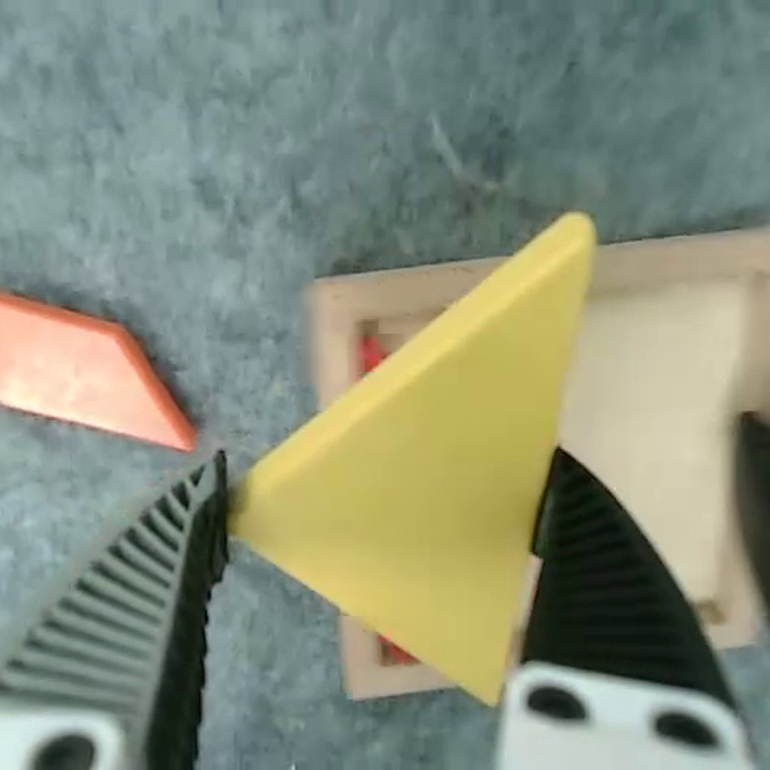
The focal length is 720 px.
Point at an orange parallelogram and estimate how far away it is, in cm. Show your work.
Location: (55, 361)
Endpoints: (38, 414), (67, 310)
Size in the image = sqrt((67 - 38)^2 + (414 - 310)^2) = 108 px
Actual size ≈ 2.7 cm
Distance from the camera = focal length * actual size / size in the image = 720 * 2.7 / 108 = 18.0 cm
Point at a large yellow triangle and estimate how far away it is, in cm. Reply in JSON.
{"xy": [432, 464], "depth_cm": 10.8}
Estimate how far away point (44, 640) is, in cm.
8.4
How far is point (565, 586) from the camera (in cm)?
9.3
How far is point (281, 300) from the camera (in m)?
0.17
